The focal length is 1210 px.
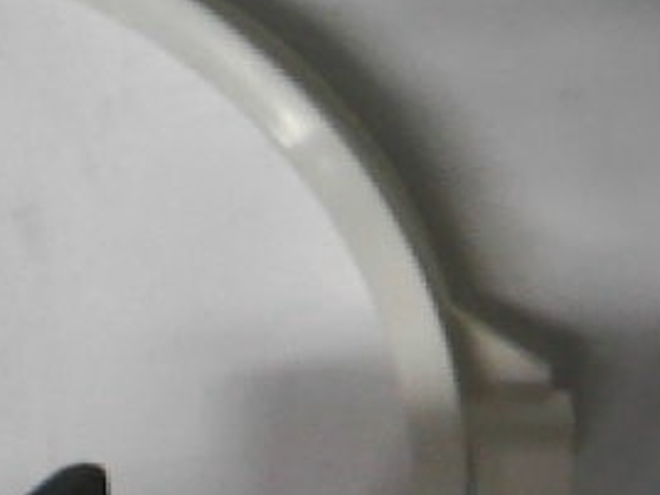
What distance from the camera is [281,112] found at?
0.125 meters

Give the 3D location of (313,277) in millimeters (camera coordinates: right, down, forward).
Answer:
(-2, 4, 148)

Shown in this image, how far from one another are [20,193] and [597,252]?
70 millimetres

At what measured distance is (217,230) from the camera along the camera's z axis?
14.9cm

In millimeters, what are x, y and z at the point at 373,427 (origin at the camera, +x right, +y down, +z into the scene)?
(5, 22, 150)

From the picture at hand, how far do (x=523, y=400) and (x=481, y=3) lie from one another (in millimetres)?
47

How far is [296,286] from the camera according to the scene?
149 millimetres

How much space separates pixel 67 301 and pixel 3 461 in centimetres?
2.2

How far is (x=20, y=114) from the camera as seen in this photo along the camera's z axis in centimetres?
15.0

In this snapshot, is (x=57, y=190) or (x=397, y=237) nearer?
(x=397, y=237)

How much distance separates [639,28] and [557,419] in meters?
0.047

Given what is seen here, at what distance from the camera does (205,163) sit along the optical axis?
148 millimetres

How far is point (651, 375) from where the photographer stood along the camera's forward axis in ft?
0.477

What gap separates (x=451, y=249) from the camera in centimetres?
14.6

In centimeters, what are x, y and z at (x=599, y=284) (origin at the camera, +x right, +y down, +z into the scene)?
(3.3, 0.5, 14.5)

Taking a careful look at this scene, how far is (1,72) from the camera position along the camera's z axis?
5.89 inches

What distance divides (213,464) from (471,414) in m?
0.037

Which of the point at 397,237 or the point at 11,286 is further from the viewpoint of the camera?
the point at 11,286

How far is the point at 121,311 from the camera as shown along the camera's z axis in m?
0.152

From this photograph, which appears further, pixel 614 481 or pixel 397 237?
pixel 614 481
